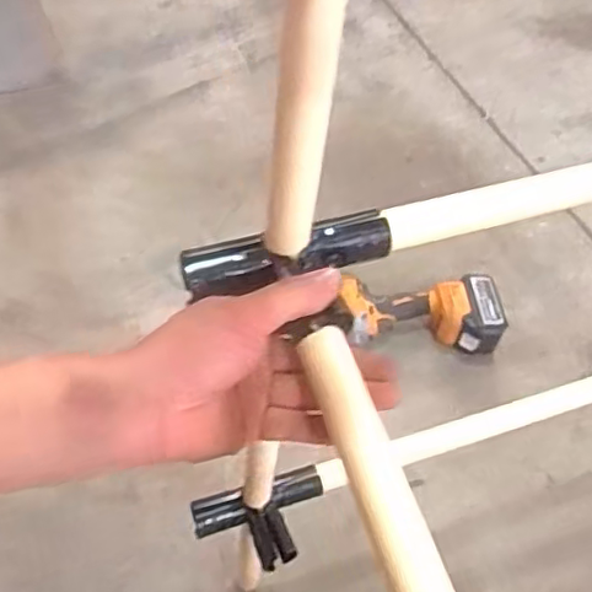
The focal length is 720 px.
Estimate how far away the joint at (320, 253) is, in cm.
44.8
